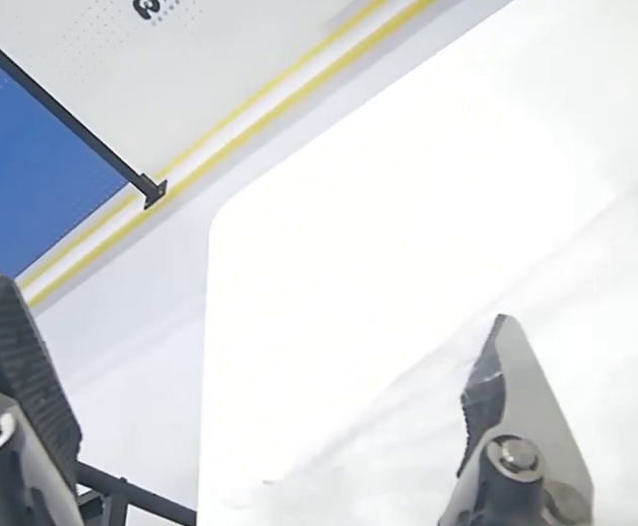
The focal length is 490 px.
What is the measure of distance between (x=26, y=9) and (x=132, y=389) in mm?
1477

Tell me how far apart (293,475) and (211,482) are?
4.9cm

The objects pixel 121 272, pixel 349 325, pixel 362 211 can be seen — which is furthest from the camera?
pixel 121 272

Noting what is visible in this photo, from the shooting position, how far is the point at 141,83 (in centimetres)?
200.0

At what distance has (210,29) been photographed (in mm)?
1936

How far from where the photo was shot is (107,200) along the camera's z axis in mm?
2267

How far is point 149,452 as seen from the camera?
46.90 inches

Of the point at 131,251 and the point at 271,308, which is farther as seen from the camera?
the point at 131,251

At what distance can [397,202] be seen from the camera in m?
0.301

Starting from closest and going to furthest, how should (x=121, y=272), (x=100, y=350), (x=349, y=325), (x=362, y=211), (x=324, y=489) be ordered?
1. (x=324, y=489)
2. (x=349, y=325)
3. (x=362, y=211)
4. (x=100, y=350)
5. (x=121, y=272)

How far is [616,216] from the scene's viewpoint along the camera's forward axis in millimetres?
219

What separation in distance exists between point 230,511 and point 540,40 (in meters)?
0.323

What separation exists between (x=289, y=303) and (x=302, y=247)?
0.045 m

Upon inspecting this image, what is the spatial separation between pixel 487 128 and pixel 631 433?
0.185 meters

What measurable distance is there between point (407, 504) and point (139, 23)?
2.088 meters

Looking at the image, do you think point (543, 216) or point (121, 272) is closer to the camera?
point (543, 216)

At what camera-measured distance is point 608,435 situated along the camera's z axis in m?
0.171

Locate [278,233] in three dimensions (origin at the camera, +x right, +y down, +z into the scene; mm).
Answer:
(-28, -21, 346)

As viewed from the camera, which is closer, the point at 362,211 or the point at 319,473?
the point at 319,473

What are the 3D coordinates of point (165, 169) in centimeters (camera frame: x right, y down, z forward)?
(-73.5, -45.7, 229.3)

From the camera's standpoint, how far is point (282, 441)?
0.234 metres

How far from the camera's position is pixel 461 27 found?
1.624 meters

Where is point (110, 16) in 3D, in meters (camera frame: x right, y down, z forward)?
(-0.796, -0.953, 1.803)
